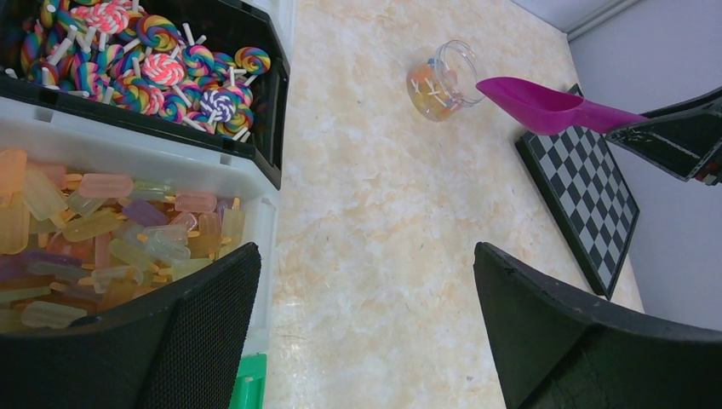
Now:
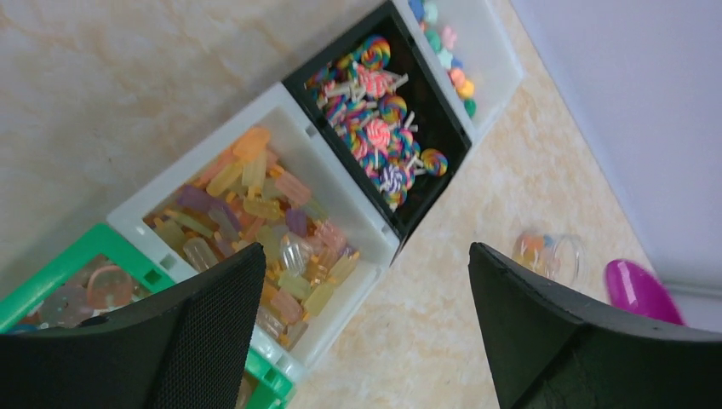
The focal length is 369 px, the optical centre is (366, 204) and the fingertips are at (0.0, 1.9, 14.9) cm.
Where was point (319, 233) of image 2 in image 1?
[181, 208]
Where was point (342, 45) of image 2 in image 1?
out of view
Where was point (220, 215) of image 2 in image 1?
[43, 265]
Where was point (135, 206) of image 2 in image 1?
out of view
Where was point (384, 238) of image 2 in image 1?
[233, 168]
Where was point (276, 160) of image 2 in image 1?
[64, 170]
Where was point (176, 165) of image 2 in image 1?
out of view
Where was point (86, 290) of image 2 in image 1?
out of view
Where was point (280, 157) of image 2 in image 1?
[64, 163]
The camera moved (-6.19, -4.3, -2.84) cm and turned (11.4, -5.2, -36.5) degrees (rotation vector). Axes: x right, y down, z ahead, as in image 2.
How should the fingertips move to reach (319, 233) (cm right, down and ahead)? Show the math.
In image 1: (181, 208)
Lens distortion: small
With the camera's turn undone = (181, 208) rotated by (-11.4, 5.2, 36.5) degrees = (230, 179)
Parallax in x = 230 − 319 = -89 px
Pixels from centre = 230 − 366 = -136 px
Depth = (focal length × move right − pixels from centre × move ahead) ÷ parallax = (369 × (-6.19) − (-136) × (-2.84)) ÷ (-89) = (-2284.11 − 386.24) ÷ (-89) = -2670.35 ÷ (-89) = 30.0 cm
Right of the camera = (x − centre x) × depth ÷ focal length = (319 − 366) × 30.0 ÷ 369 = -3.8 cm
Down from the camera = (y − centre y) × depth ÷ focal length = (233 − 204) × 30.0 ÷ 369 = 2.4 cm
From the fingertips = (right, down, depth) − fingertips = (-3.8, 2.4, 30.0) − (0.0, 1.9, 14.9) = (-3.8, 0.5, 15.1) cm
Is that point where the fingertips would close? no
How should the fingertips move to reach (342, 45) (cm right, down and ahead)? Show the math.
In image 1: out of view, so can't triangulate
Depth ≈ 25.0 cm
Right of the camera = (x − centre x) × depth ÷ focal length = (342 − 366) × 25.0 ÷ 369 = -1.6 cm
Down from the camera = (y − centre y) × depth ÷ focal length = (45 − 204) × 25.0 ÷ 369 = -10.8 cm
From the fingertips = (right, down, depth) − fingertips = (-1.6, -10.8, 25.0) − (0.0, 1.9, 14.9) = (-1.6, -12.7, 10.1) cm
Is that point where the fingertips would close? no
